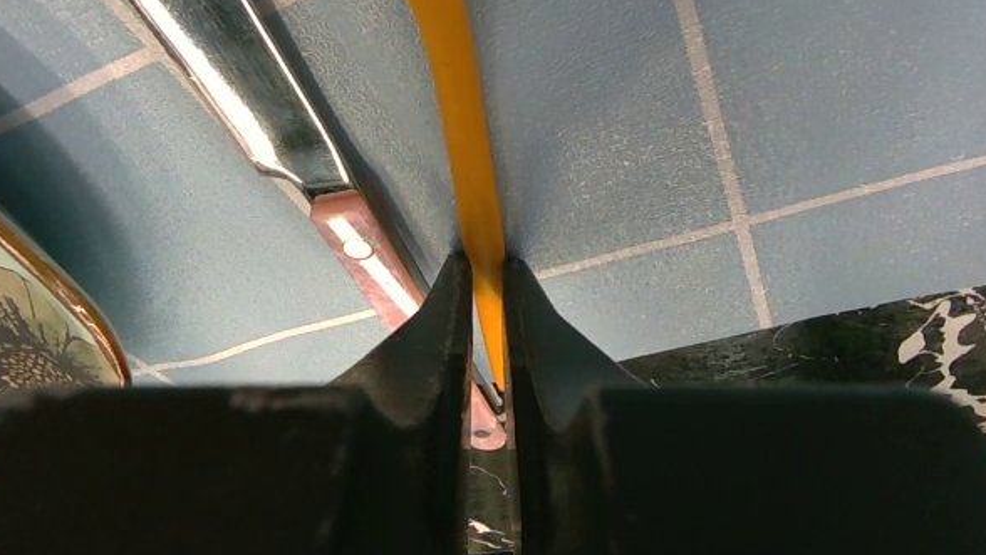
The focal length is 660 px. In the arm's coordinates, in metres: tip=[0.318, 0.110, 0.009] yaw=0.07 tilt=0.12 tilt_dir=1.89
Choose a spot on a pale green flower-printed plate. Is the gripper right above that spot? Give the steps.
Pale green flower-printed plate: at (29, 331)
Spot straight below the gripper: (488, 273)
Gap right in the image ~ -0.108 m
Gap up in the image ~ -0.011 m
Image right, in the arm's axes = (cos(yaw), sin(yaw)) = (cos(0.07), sin(0.07)) = (0.998, 0.070)
Image up, in the arm's axes = (-sin(yaw), cos(yaw)) = (-0.070, 0.998)
Move = gap right * image right + gap up * image up = -0.108 * (0.998, 0.070) + (-0.011) * (-0.070, 0.998) = (-0.107, -0.019) m
Target = tip + move = (0.318, 0.110) + (-0.107, -0.019) = (0.211, 0.091) m
Distance to move = sqrt((-0.107)**2 + (-0.019)**2) = 0.109 m
Lined up (within 0.02 m)? 0.109 >= 0.02, so no
